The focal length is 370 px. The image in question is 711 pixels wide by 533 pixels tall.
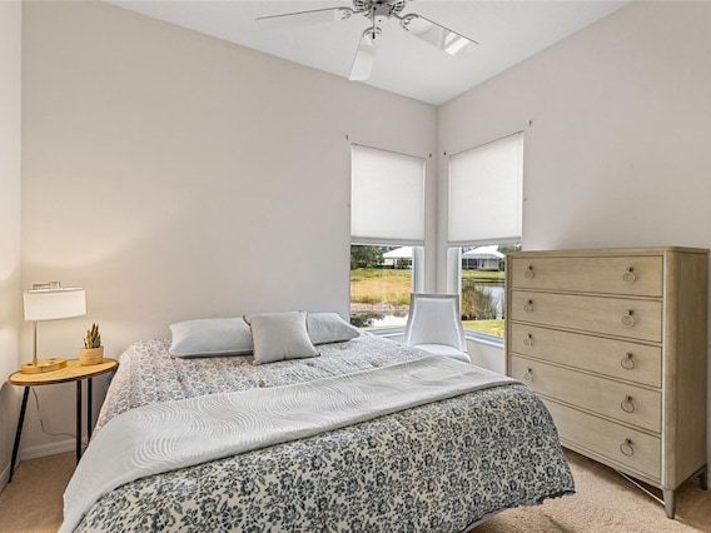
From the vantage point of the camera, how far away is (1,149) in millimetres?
2071

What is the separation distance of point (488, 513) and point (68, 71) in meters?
3.42

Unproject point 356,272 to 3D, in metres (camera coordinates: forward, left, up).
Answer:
(3.53, -0.01, -0.05)

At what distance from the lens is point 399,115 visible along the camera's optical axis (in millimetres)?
3669

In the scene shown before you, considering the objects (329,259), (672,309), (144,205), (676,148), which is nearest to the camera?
(672,309)

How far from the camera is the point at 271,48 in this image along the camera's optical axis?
9.72ft

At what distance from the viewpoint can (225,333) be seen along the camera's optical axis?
7.87ft

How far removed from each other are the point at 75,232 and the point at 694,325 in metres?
3.69

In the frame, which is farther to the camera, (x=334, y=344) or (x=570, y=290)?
(x=334, y=344)

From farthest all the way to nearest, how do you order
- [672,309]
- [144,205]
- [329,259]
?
[329,259]
[144,205]
[672,309]

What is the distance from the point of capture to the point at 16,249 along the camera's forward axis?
2.28m

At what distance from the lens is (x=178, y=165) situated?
2761mm

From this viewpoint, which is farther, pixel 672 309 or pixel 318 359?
pixel 318 359

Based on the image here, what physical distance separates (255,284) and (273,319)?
2.17 feet

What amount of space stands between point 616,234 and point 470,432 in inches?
71.8

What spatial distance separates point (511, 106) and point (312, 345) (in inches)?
102

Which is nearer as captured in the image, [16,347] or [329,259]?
[16,347]

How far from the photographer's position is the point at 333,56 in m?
3.03

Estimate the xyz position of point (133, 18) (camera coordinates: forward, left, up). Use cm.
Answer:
(264, 154, 173)

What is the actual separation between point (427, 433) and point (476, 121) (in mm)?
3026

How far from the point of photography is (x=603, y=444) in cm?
199

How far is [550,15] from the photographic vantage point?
96.2 inches

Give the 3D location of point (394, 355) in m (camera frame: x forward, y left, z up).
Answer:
(2.25, -0.25, -0.55)
